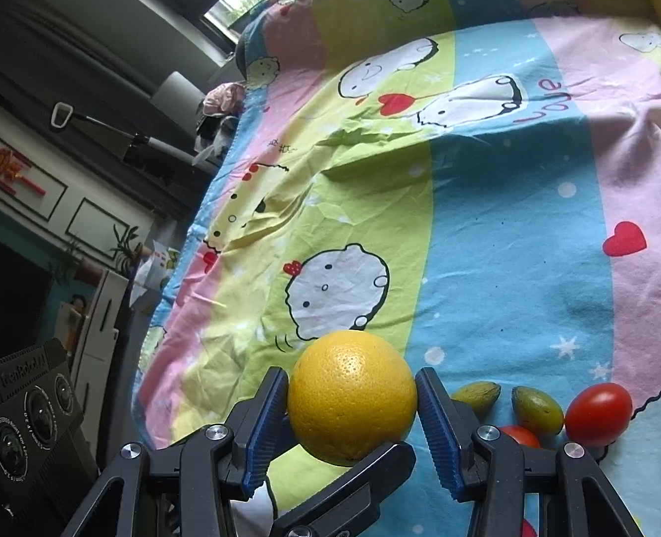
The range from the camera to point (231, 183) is 42.9 cm.
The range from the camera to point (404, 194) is 21.4 cm.
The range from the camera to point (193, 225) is 44.1 cm.
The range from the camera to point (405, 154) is 21.0 cm.
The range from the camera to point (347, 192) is 24.3 cm.
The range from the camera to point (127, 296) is 173.4 cm.
